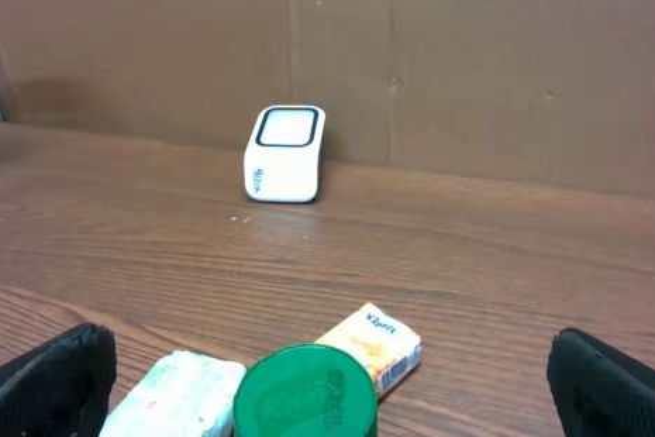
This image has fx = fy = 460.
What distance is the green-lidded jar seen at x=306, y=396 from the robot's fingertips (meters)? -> 0.128m
